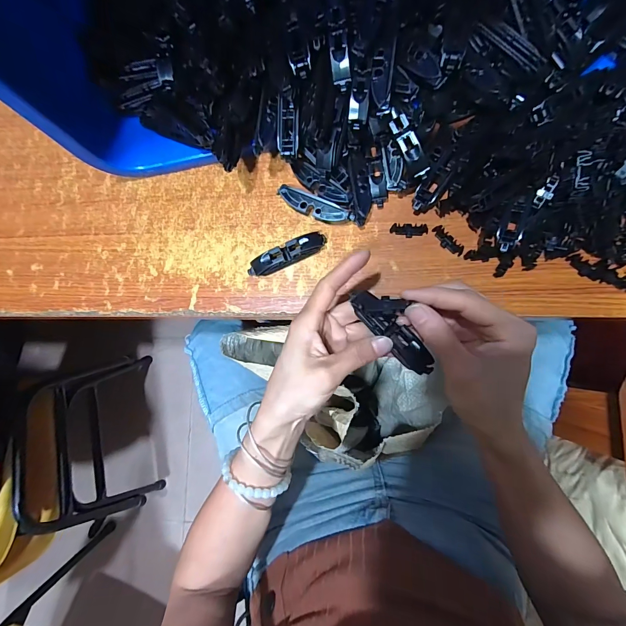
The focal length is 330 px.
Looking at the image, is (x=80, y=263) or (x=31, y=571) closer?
(x=80, y=263)

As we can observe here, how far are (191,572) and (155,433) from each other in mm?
755

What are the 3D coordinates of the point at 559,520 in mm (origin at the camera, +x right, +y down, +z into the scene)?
(183, 153, 243)

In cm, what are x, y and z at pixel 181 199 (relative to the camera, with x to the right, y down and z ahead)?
(-14.3, -12.3, 35.7)

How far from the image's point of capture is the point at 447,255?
1.045ft

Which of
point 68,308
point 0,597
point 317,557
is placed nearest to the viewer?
point 317,557

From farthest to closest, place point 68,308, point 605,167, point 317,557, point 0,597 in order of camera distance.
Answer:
point 0,597, point 68,308, point 317,557, point 605,167

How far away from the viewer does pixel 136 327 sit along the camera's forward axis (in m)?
0.946

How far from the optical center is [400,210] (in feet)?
1.082

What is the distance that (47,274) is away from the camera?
361 mm

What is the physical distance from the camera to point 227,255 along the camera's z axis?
34.4cm

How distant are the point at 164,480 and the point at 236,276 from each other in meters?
0.822

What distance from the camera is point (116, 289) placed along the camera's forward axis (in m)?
0.351

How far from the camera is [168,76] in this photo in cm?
32.3

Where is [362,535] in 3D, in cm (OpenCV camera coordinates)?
(4.9, 22.0, 32.6)

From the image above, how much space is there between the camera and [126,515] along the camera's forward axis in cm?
90.4

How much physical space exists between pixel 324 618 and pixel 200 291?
1.022 feet

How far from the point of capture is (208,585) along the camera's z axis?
0.928 ft

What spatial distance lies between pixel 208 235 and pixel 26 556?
2.116 feet

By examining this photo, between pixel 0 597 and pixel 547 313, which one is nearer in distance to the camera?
pixel 547 313

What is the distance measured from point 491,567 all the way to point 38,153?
25.64 inches

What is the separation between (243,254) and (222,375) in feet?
0.758
